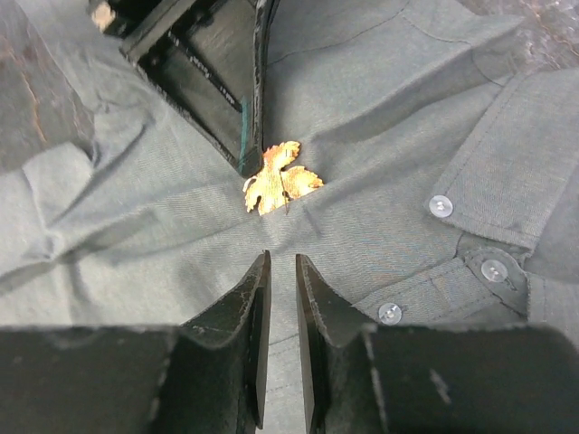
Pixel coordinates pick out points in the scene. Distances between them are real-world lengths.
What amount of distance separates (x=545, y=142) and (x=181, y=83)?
0.186 m

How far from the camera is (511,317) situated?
17.4cm

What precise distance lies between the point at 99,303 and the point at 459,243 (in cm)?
20.7

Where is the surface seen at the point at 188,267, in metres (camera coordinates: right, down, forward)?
(-0.057, 0.028, 0.204)

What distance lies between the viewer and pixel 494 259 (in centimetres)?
17.9

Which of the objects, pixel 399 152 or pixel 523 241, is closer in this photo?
pixel 523 241

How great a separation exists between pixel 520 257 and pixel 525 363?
0.172 m

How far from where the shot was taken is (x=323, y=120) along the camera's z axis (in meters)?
0.188

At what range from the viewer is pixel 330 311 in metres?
0.089

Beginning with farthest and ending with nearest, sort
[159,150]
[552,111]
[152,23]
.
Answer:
1. [159,150]
2. [552,111]
3. [152,23]

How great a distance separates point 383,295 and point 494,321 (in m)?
0.055

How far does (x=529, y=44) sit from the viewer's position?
0.192 m

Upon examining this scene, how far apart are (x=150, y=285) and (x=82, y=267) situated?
48mm

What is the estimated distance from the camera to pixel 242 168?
0.641 ft

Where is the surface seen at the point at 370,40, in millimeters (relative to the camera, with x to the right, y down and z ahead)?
(48, -103, 204)

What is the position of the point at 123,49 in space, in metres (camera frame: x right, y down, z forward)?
(-0.075, -0.077, 0.159)

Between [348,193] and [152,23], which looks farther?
[348,193]

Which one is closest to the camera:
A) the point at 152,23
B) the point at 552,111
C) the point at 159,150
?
the point at 152,23

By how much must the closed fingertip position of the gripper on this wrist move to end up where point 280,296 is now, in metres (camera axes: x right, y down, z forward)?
(-0.002, 0.022, 0.046)

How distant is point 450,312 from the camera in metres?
0.179

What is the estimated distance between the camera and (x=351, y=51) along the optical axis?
0.204m

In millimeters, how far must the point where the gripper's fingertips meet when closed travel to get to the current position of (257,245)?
53

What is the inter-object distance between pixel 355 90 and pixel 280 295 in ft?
0.391

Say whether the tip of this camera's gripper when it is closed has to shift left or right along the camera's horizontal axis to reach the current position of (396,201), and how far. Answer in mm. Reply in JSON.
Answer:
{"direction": "right", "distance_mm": 61}

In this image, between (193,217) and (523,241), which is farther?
(193,217)

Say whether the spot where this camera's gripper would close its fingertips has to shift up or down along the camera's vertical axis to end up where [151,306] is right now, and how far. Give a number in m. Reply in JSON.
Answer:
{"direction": "down", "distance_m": 0.031}

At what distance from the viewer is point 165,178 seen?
0.707 feet
